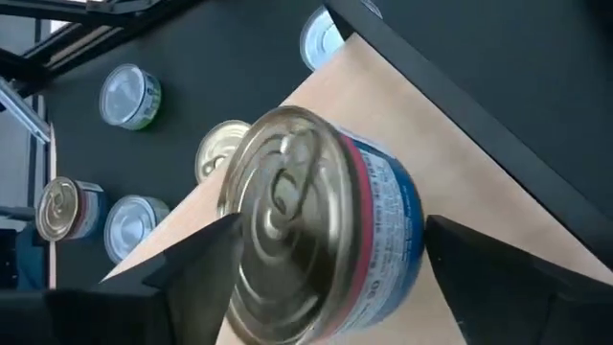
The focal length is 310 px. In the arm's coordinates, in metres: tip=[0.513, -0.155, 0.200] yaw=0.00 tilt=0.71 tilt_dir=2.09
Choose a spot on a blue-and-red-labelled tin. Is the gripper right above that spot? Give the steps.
Blue-and-red-labelled tin: at (321, 225)
Going straight down, the gripper lands at: (337, 227)
Gap right in the picture: about 0.002 m
Gap up in the picture: about -0.001 m
Picture right, in the arm's axes = (cos(yaw), sin(yaw)) = (cos(0.00), sin(0.00)) = (1.000, 0.000)
Picture up, in the arm's axes = (-sin(yaw), cos(yaw)) = (0.000, 1.000)
Move = gap right * picture right + gap up * picture up = 0.002 * (1.000, 0.000) + (-0.001) * (0.000, 1.000) = (0.002, -0.001) m
Target = tip + move = (0.513, -0.155) + (0.002, -0.001) = (0.515, -0.156) m
Distance to move = sqrt(0.002^2 + (-0.001)^2) = 0.002 m
Lined up (within 0.02 m)? 0.002 < 0.02, so yes
